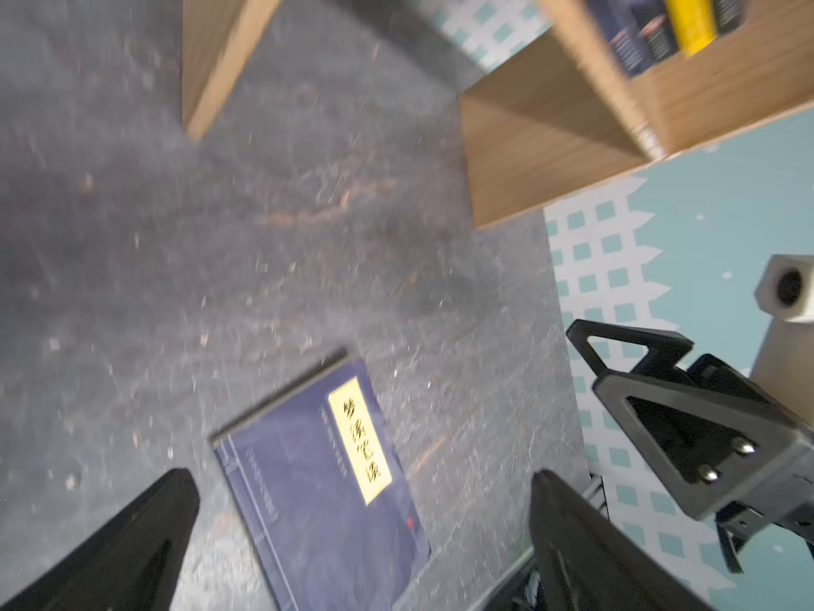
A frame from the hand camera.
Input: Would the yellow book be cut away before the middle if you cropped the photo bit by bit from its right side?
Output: Yes.
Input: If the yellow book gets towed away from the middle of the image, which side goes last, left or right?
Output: Left.
